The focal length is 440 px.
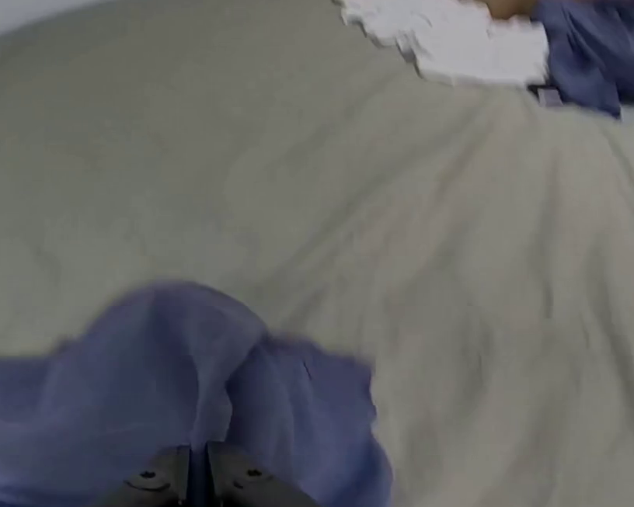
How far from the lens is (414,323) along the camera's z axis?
0.271 meters

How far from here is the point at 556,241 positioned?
12.34 inches

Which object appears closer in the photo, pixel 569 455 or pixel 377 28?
pixel 569 455

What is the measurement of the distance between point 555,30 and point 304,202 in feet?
1.290

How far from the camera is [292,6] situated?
65.7 centimetres

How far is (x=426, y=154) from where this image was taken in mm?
378

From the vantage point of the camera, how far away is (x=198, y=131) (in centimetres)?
41.4

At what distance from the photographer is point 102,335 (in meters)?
0.251

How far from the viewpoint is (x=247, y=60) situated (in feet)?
1.709

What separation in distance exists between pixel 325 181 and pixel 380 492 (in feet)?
0.782

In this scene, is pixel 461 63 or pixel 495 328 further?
pixel 461 63

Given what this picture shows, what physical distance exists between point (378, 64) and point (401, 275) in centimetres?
31.2

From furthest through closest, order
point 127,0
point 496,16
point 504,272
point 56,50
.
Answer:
point 127,0 > point 56,50 > point 496,16 > point 504,272

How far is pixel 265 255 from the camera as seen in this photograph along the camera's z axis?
0.307 m

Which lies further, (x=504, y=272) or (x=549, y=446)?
(x=504, y=272)

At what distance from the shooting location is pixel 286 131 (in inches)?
16.02

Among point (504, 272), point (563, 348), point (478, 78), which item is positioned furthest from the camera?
point (478, 78)

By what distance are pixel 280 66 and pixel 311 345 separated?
374 mm

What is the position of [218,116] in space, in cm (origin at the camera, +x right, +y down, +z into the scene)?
(-9.7, -14.1, 43.2)

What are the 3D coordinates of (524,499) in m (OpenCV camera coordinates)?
(0.118, 0.126, 0.200)

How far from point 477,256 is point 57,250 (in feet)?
1.061

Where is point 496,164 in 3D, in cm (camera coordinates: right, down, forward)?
(16.1, -7.6, 37.0)

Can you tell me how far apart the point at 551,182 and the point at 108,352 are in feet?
1.219
